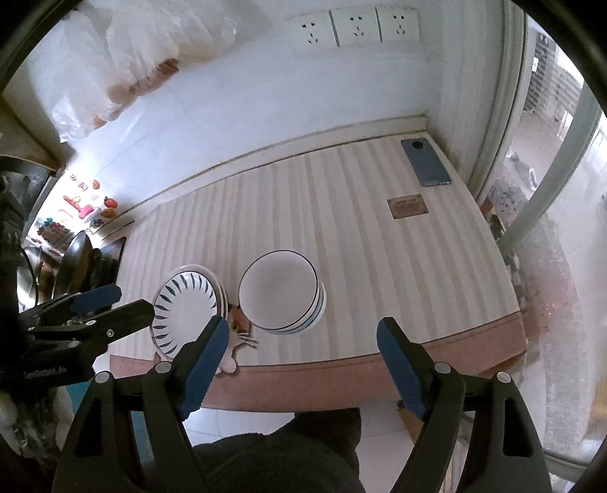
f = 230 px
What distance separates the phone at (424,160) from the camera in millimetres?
About 463 mm

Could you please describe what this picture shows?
A wide-angle view shows gripper jaws in front of a striped countertop with stacked plates and bowls, some utensils, a phone and a small brown card, beside a wall with sockets and a window.

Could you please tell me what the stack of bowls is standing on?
The stack of bowls is standing on a striped surface, next to the stack of plates.

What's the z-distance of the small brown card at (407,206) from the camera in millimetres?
About 431 mm

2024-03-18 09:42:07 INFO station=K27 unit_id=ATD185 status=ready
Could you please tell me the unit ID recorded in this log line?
The unit ID recorded in the log line is ATD185.

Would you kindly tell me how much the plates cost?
Sorry, the photo can't tell me that.

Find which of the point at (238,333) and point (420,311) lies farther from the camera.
The point at (238,333)

